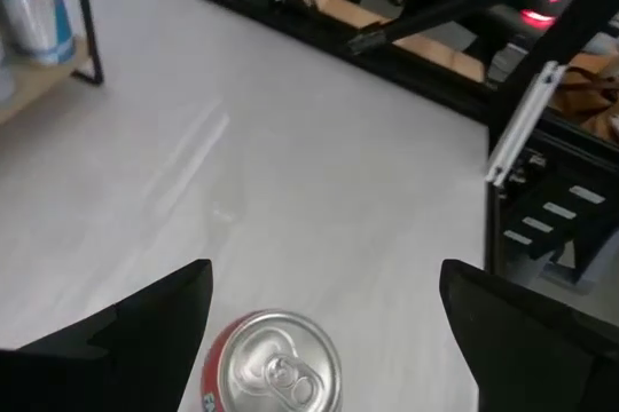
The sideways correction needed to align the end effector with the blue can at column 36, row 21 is eight inches to the left.
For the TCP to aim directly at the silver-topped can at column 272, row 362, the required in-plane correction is one inch to the left and two inches down.
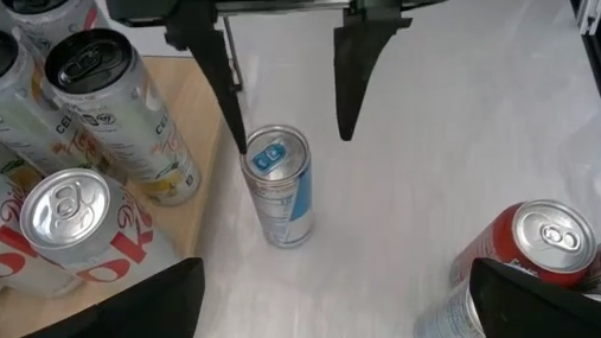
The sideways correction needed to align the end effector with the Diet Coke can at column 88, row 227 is five inches to the left.
